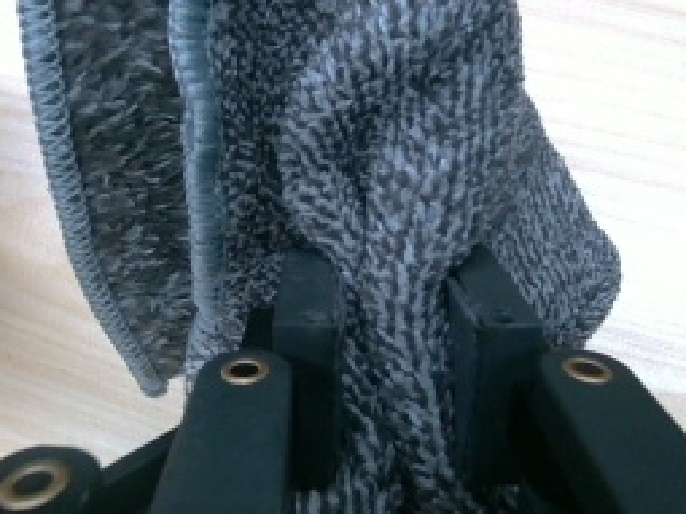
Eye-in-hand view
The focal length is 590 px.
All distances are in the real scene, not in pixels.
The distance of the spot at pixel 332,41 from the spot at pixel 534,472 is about 0.06 m.
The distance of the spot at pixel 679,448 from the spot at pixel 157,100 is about 0.08 m.
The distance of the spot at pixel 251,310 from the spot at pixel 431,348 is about 0.03 m.
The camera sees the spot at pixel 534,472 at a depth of 0.07 m.
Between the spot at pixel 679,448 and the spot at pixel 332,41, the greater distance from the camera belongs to the spot at pixel 332,41.
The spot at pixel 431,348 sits 0.08 m from the camera.
